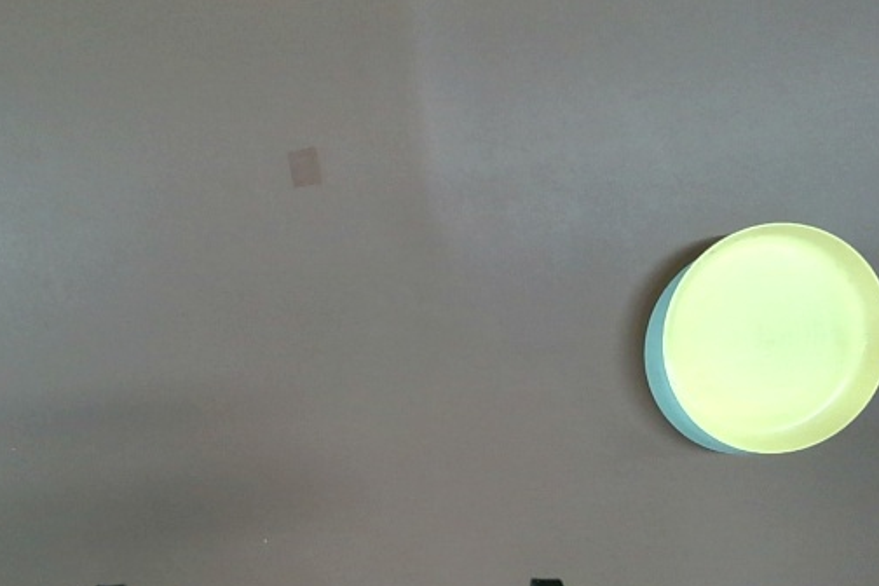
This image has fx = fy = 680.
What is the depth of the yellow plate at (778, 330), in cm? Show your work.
Physical span ≈ 18.2 cm
Opposite edges: (694, 420), (859, 255)
Span in pixels = √((859 − 694)² + (420 − 255)²) = 233 px
Depth = focal length × physical span ÷ span in pixels = 680 × 18.2 ÷ 233 = 53.1 cm
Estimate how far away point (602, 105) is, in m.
0.552
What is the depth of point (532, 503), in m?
0.586
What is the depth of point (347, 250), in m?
0.562
